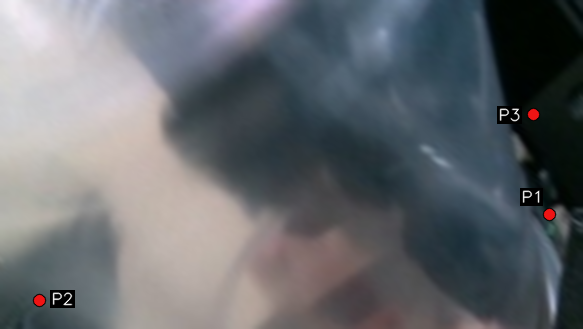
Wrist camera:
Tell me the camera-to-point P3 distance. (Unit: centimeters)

17.0 cm

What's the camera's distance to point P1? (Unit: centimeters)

16.6 cm

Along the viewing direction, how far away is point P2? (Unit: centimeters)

7.0 cm

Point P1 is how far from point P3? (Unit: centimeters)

2.9 cm

